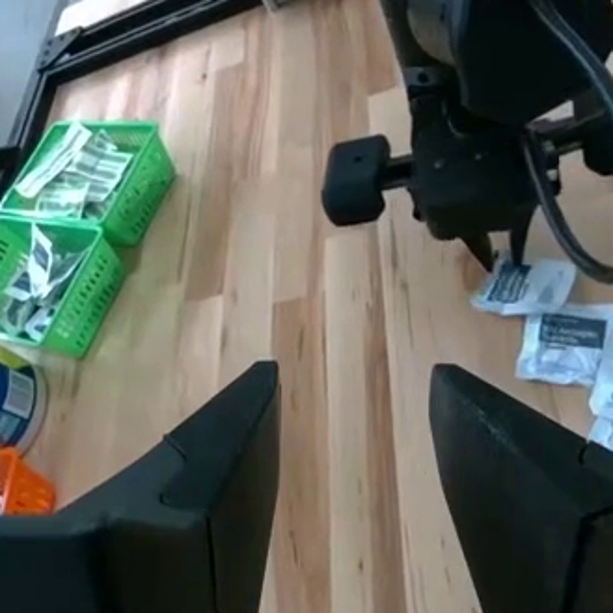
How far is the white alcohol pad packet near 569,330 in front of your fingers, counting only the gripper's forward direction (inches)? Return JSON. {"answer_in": 9.4}
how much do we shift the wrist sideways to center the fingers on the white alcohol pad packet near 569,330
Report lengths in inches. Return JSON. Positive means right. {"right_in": 5.8}
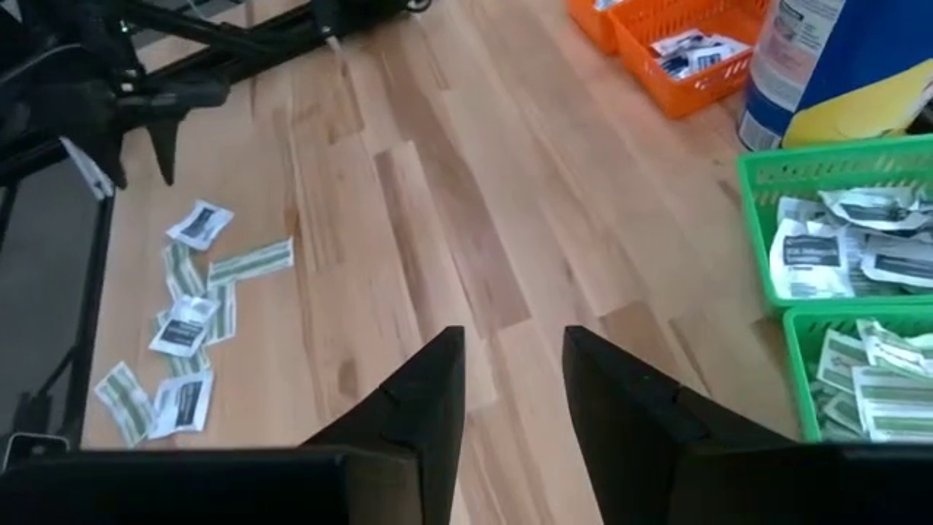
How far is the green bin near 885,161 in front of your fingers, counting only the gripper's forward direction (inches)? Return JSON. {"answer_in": 8.5}
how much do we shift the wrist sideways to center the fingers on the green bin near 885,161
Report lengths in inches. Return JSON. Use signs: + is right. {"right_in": 10.3}
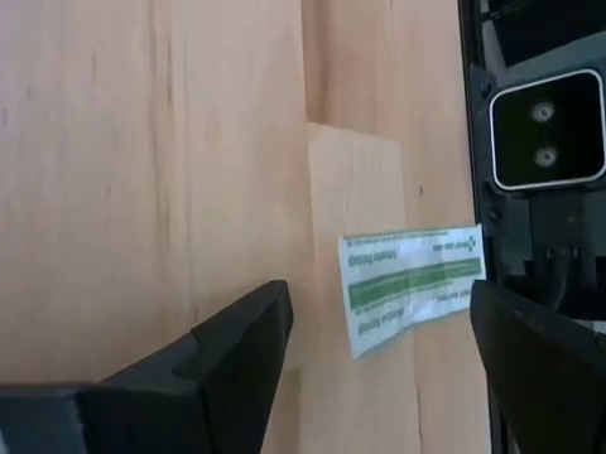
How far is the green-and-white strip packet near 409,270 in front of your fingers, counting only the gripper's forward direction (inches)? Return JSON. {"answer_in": 1.4}
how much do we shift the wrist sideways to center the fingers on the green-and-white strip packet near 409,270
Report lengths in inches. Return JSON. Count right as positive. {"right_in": 0.5}
